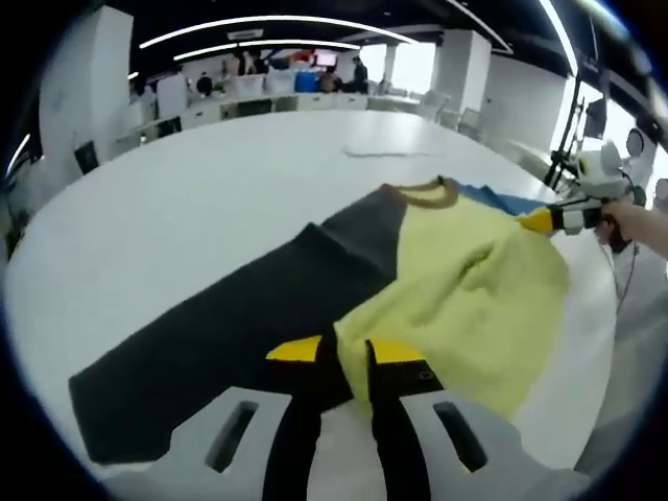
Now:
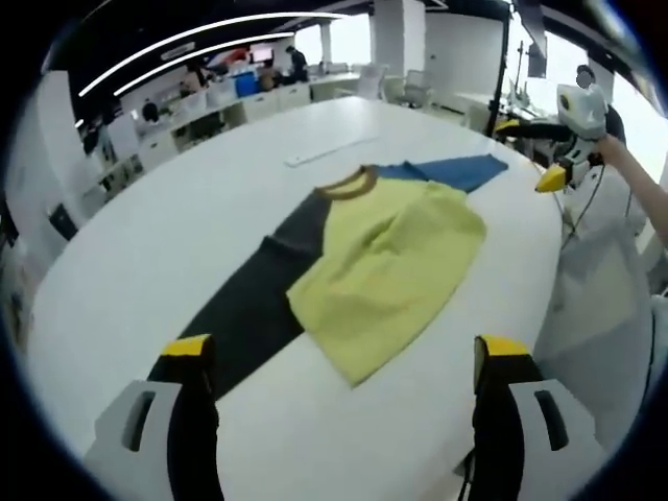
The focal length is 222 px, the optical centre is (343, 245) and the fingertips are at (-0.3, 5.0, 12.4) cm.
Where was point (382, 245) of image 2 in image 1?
[478, 279]
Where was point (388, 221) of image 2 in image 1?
[486, 249]
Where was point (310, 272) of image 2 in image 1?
[377, 299]
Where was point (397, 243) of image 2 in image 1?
[494, 280]
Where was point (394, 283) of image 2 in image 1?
[491, 337]
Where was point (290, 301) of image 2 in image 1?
[341, 339]
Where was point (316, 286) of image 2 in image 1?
[390, 323]
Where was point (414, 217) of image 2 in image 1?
[513, 252]
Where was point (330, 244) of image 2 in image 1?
[405, 260]
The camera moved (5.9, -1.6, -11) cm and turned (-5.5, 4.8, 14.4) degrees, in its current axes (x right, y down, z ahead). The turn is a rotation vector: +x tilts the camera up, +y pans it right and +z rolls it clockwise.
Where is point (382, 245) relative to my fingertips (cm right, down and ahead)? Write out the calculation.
Match in image 1: (478, 279)
Lens distortion: too large to triangulate
Depth by eye ~ 29.2 cm
Right of the camera = (x - centre x) * depth / focal length = (382 - 343) * 29.2 / 222 = 5.1 cm
Down from the camera = (y - centre y) * depth / focal length = (245 - 245) * 29.2 / 222 = 0.0 cm
From the fingertips = (right, down, depth) - fingertips = (5.1, 0.0, 29.2) - (-0.3, 5.0, 12.4) = (5.4, -5.0, 16.8) cm
Between the fingers? no
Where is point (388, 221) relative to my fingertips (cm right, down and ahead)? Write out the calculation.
Match in image 1: (486, 249)
Lens distortion: too large to triangulate
Depth by eye ~ 30.6 cm
Right of the camera ~ 6.4 cm
Down from the camera ~ -3.3 cm
From the fingertips = (right, down, depth) - fingertips = (6.4, -3.3, 30.6) - (-0.3, 5.0, 12.4) = (6.7, -8.3, 18.2) cm
Between the fingers? no
